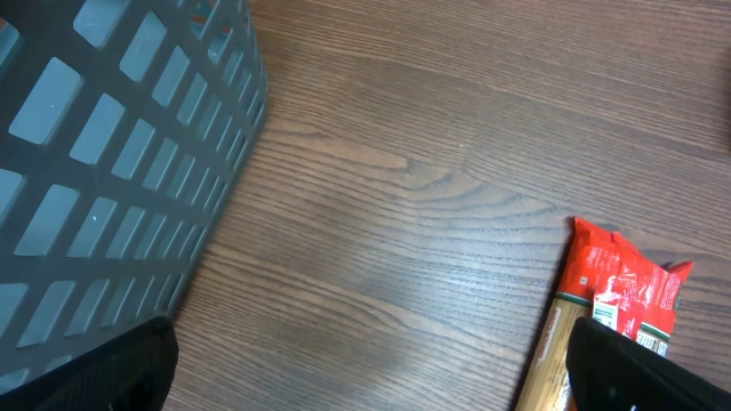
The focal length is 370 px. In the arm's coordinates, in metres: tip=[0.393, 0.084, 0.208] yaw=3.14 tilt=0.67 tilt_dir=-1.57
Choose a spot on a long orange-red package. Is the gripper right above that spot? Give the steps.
Long orange-red package: pixel (612, 277)
Going straight down, the gripper lands at: (366, 304)
Error right in the picture ~ 0.182 m
Error up in the picture ~ 0.020 m
Picture right, in the arm's axes = (cos(yaw), sin(yaw)) = (cos(3.14), sin(3.14)) = (-1.000, 0.002)
Picture up, in the arm's axes = (-sin(yaw), cos(yaw)) = (-0.002, -1.000)
Move = error right * picture right + error up * picture up = 0.182 * (-1.000, 0.002) + 0.020 * (-0.002, -1.000) = (-0.182, -0.020) m
New position = tip + move = (0.393, 0.084) + (-0.182, -0.020) = (0.211, 0.064) m
Distance to move = sqrt((-0.182)**2 + (-0.020)**2) = 0.183 m
Lined up (within 0.02 m)? 0.183 >= 0.02, so no
